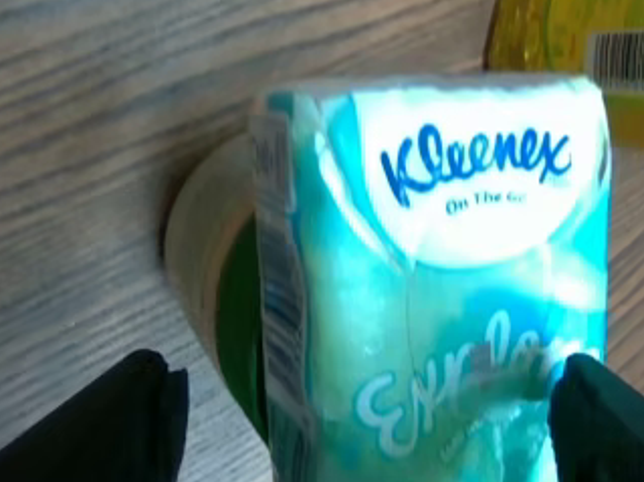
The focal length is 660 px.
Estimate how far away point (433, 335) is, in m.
0.09
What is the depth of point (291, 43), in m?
0.19
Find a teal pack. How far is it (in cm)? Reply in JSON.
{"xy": [433, 178], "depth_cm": 8.5}
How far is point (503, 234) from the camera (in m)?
0.09
